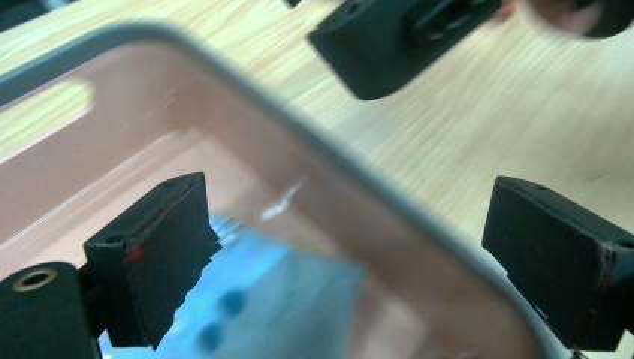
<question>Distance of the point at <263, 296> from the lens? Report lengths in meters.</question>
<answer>~0.174 m</answer>
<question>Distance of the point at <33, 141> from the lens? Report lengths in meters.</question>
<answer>~0.184 m</answer>
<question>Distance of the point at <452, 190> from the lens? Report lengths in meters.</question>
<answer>~0.235 m</answer>
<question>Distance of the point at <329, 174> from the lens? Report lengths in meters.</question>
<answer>~0.160 m</answer>
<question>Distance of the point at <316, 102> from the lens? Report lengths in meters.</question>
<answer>~0.274 m</answer>
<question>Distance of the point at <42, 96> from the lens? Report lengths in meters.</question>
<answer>~0.270 m</answer>
